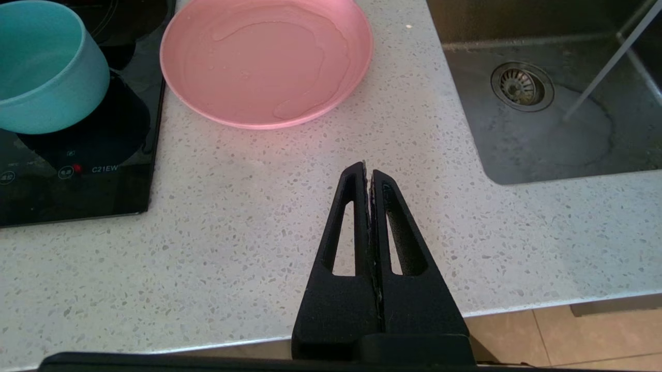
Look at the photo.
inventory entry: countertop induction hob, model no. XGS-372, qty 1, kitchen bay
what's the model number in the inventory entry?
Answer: XGS-372
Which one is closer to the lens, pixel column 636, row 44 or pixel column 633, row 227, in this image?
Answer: Pixel column 633, row 227.
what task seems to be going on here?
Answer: handling dishes in a kitchen
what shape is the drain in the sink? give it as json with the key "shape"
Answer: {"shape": "round"}
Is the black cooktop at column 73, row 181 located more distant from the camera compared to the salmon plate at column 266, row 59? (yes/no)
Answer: No.
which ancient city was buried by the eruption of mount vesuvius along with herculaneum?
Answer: pompeii was buried by the eruption in 79 ad.
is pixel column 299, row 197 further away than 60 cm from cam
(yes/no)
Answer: No.
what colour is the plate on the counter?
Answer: the plate is pink.
